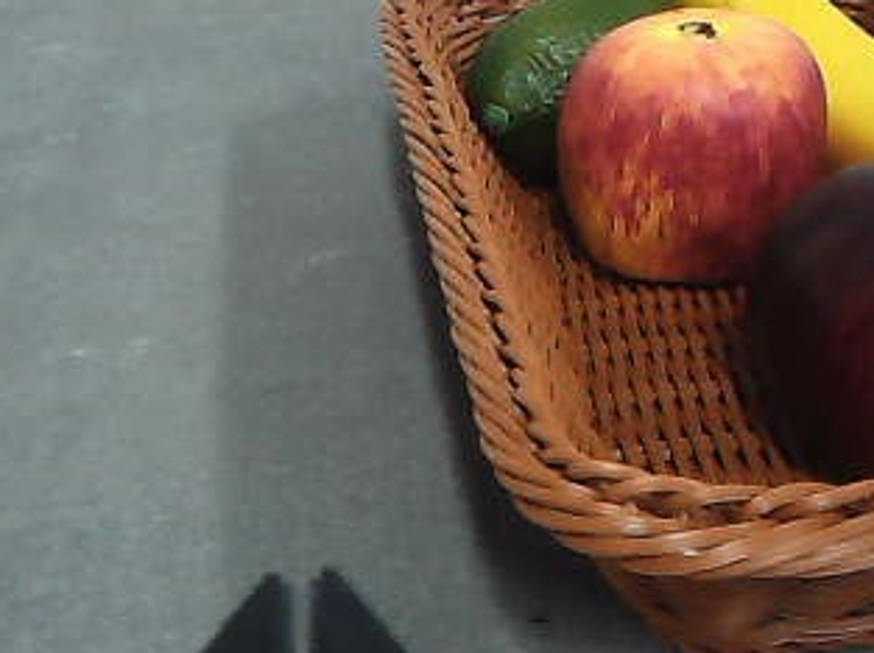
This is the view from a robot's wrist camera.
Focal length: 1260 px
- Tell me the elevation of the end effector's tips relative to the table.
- 11.7 cm
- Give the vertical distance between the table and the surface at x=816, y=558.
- 5.6 cm
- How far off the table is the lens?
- 20.9 cm
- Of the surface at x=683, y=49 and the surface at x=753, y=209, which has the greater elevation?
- the surface at x=683, y=49
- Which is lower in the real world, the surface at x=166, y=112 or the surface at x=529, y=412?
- the surface at x=166, y=112
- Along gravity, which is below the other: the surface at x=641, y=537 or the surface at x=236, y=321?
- the surface at x=236, y=321
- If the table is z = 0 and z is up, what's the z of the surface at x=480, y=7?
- 5.2 cm
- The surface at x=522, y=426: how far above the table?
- 6.1 cm
